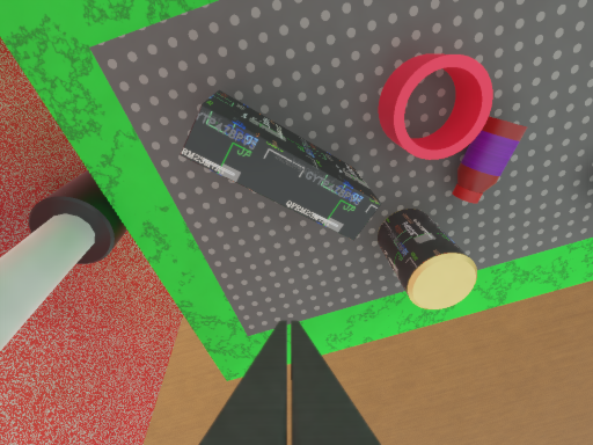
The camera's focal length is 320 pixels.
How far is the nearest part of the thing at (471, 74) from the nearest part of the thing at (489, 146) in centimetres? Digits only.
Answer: 1.8
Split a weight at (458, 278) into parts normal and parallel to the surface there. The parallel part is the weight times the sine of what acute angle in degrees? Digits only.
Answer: 0
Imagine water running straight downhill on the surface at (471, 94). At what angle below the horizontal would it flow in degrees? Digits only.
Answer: 90
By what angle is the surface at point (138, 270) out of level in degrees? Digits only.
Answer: 90
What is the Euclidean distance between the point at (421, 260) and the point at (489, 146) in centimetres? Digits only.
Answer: 14.3
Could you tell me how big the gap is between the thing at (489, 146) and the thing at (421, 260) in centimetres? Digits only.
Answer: 3.8
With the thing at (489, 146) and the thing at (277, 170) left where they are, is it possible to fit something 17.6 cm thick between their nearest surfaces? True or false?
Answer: false
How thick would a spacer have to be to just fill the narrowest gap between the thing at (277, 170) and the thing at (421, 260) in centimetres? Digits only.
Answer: 7.4
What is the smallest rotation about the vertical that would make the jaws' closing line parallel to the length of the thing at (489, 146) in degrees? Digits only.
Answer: 77
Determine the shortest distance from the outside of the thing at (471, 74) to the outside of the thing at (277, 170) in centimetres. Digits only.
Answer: 5.1
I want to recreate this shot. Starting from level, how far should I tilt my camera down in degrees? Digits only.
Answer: 61
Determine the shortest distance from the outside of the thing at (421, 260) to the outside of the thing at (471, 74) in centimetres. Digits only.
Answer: 7.7
